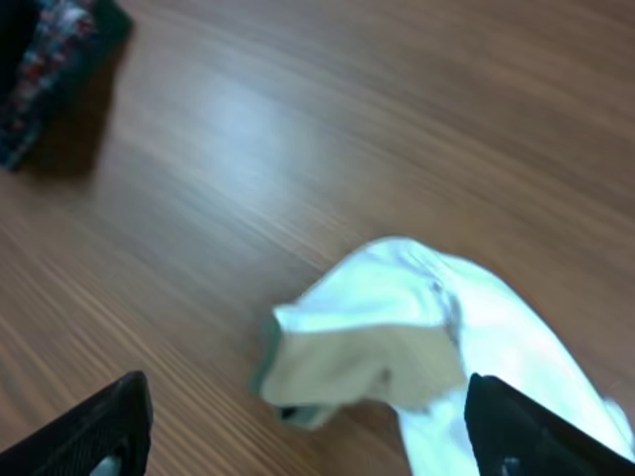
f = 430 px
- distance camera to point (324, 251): 0.347 m.
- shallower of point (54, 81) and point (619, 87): Point (619, 87).
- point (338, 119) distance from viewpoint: 0.365 m.
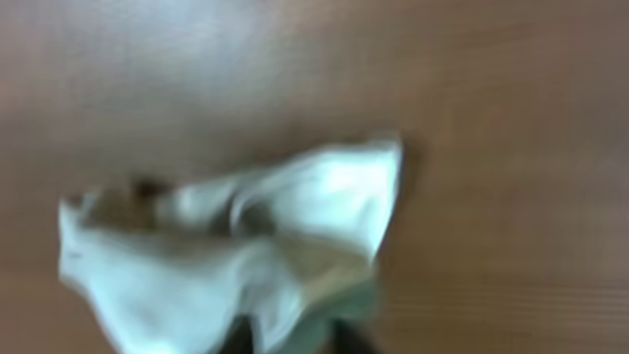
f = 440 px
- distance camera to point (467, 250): 0.200 m.
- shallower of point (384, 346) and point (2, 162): Point (384, 346).
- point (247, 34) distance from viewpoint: 0.195 m.
